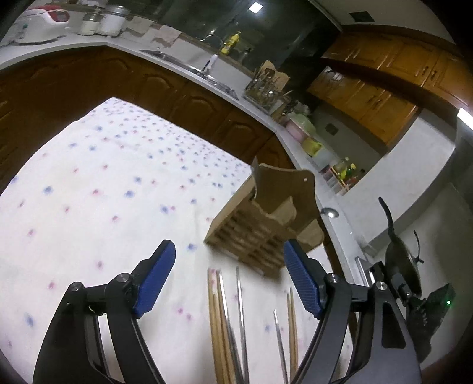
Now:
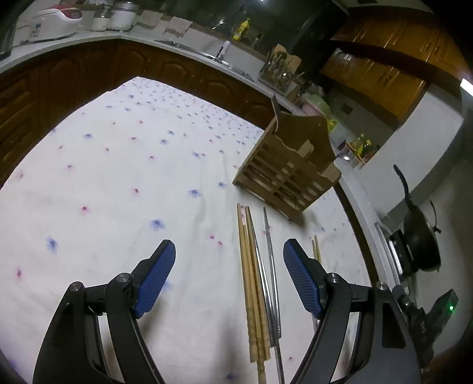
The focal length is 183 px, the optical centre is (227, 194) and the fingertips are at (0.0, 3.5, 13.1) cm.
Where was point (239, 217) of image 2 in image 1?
[209, 285]
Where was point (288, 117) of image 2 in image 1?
[270, 172]
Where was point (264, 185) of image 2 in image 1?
[238, 247]
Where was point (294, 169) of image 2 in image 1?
[271, 235]
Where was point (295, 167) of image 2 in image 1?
[272, 233]
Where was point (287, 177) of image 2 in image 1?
[264, 241]
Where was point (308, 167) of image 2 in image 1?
[287, 234]
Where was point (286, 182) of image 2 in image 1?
[262, 246]
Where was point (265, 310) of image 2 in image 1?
[234, 371]
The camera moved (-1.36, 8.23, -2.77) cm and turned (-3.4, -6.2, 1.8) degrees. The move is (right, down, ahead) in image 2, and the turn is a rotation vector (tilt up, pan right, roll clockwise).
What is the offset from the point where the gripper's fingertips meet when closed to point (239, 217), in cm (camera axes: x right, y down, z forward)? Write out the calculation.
Match in image 1: (209, 285)
Lens distortion: too large to triangulate
Estimated depth ~ 27.6 cm
Right of the camera = (x - centre x) * depth / focal length = (239 - 227) * 27.6 / 183 = 1.8 cm
Down from the camera = (y - centre y) * depth / focal length = (217 - 194) * 27.6 / 183 = 3.5 cm
Offset = (right, down, depth) - fingertips = (1.8, 3.5, 27.6) - (0.0, 3.5, 13.1) = (1.8, 0.0, 14.5) cm
Between the fingers? no
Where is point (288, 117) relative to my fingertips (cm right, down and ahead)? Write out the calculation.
Match in image 1: (270, 172)
Lens distortion: too large to triangulate
Estimated depth ~ 28.7 cm
Right of the camera ~ 10.7 cm
Down from the camera ~ -13.5 cm
Offset = (right, down, depth) - fingertips = (10.7, -13.5, 28.7) - (0.0, 3.5, 13.1) = (10.7, -17.0, 15.6) cm
Between the fingers? no
